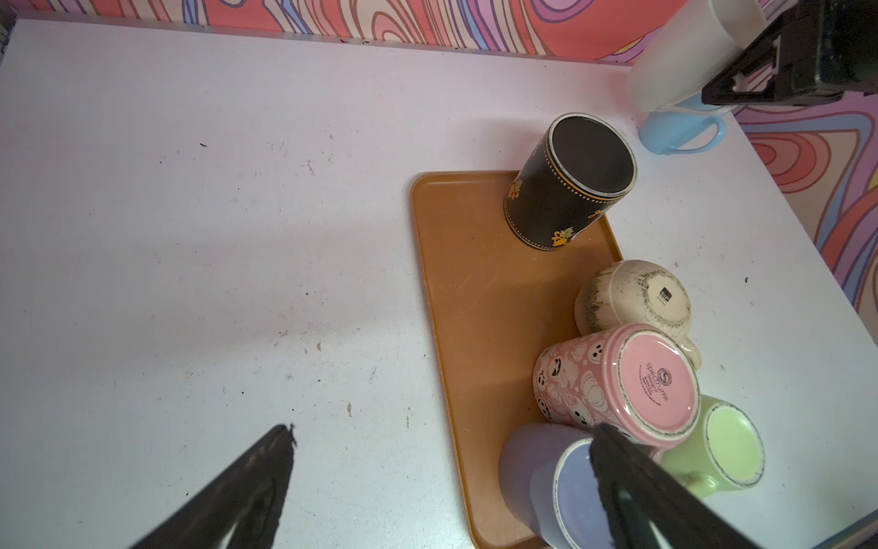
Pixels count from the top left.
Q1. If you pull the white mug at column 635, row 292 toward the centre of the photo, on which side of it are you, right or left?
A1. Left

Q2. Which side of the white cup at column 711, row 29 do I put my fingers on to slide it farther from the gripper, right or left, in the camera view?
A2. Left

